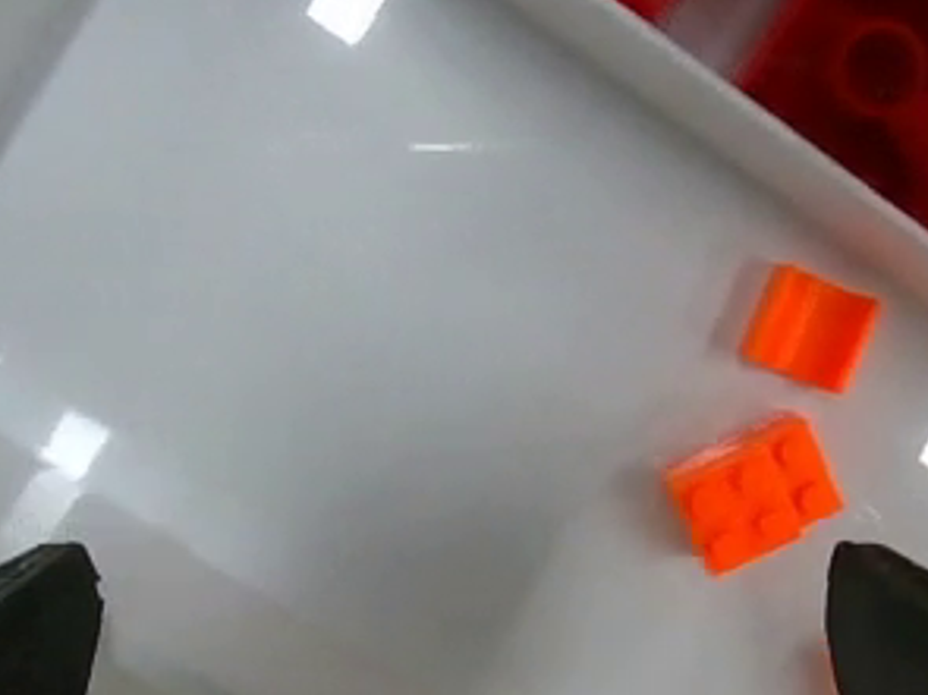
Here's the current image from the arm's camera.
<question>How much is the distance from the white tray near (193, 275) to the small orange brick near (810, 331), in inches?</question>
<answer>3.8in.</answer>
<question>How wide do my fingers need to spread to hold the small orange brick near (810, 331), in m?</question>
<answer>0.018m.</answer>
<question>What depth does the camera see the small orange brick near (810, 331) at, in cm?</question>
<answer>19.2cm.</answer>
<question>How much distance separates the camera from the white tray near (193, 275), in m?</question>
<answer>0.190m.</answer>
